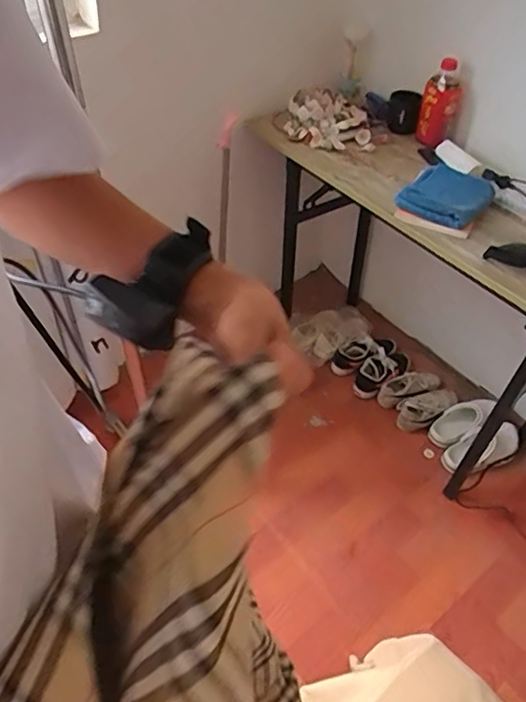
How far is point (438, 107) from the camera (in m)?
1.40
